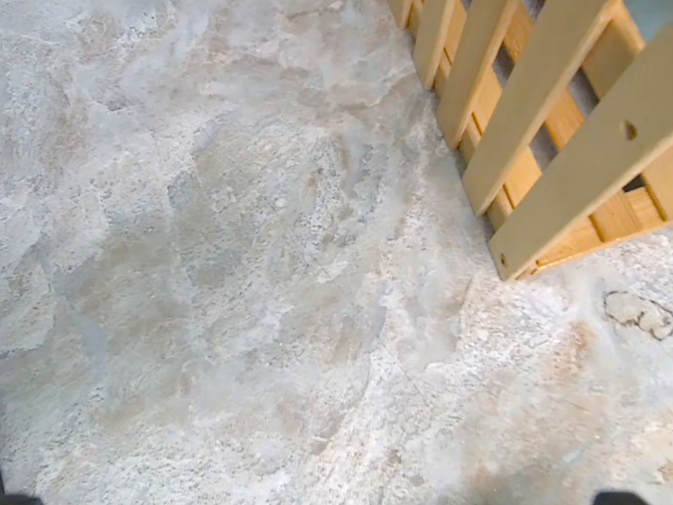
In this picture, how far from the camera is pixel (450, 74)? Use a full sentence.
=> The depth of pixel (450, 74) is 267 millimetres.
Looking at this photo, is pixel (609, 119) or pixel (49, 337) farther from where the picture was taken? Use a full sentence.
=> Between pixel (609, 119) and pixel (49, 337), the more distant from the lens is pixel (49, 337).
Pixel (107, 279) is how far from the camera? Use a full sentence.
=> The camera's distance to pixel (107, 279) comes out to 287 millimetres.
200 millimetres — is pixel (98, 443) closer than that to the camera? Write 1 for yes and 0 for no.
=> 0
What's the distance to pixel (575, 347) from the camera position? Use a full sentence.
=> The z-distance from the camera to pixel (575, 347) is 277 millimetres.
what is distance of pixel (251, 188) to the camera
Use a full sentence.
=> In this image, the depth of pixel (251, 188) is roughly 299 millimetres.
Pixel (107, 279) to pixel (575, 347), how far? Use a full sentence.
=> The distance from pixel (107, 279) to pixel (575, 347) is 232 millimetres.
